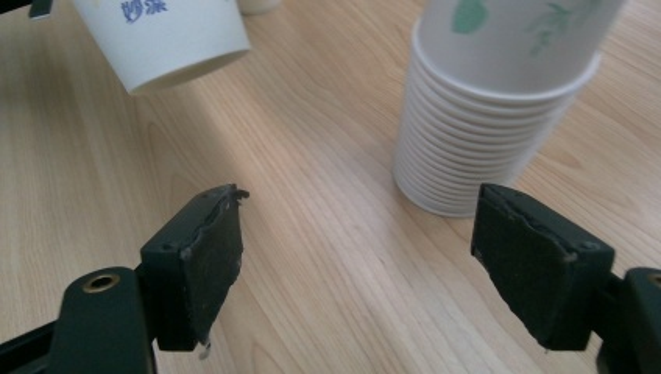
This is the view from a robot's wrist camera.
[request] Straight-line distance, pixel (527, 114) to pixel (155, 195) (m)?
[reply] 0.218 meters
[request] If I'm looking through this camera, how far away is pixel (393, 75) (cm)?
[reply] 27.1 centimeters
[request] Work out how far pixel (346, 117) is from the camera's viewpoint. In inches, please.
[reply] 9.9 inches
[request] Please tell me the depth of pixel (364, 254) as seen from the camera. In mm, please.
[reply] 194 millimeters
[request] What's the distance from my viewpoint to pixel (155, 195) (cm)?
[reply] 22.5 centimeters
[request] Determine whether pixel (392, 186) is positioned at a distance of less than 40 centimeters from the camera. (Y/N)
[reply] Y
